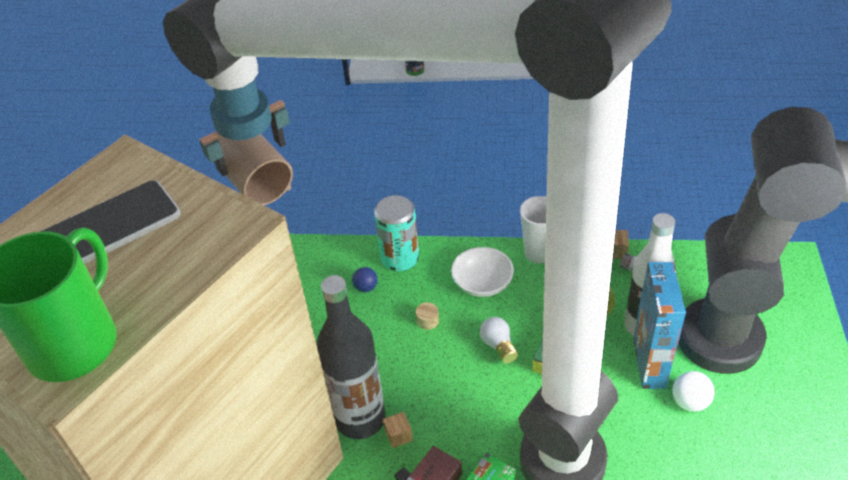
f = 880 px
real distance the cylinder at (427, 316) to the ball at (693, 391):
42 cm.
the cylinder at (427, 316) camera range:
139 cm.
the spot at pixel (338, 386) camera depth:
118 cm.
